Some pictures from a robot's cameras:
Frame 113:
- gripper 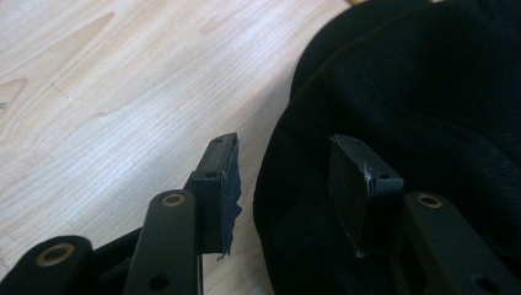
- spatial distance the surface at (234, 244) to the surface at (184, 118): 89 mm
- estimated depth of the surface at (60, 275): 50 mm
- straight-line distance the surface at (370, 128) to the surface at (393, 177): 50 mm
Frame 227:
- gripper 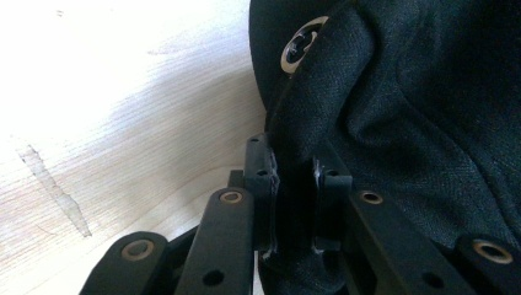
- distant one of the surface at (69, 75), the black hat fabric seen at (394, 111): the surface at (69, 75)
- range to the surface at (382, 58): 94 mm
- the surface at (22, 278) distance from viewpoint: 164 mm
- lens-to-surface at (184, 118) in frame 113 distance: 180 mm
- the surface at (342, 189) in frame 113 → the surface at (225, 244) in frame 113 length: 43 mm
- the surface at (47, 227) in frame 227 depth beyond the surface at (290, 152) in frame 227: 79 mm
